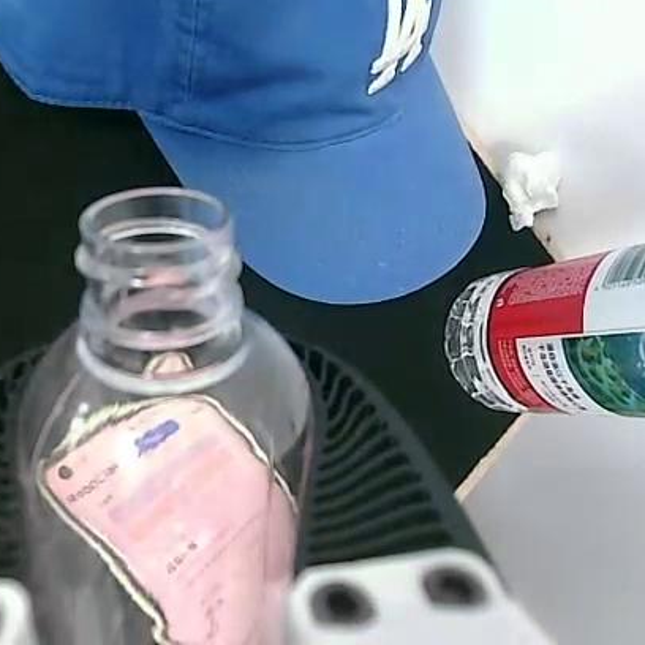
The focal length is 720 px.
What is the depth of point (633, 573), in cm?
36.5
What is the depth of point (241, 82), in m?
0.236
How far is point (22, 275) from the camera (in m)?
0.263
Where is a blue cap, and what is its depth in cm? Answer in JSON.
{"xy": [258, 19], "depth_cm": 21.6}
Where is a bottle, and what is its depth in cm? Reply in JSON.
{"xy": [625, 332], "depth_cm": 22.3}
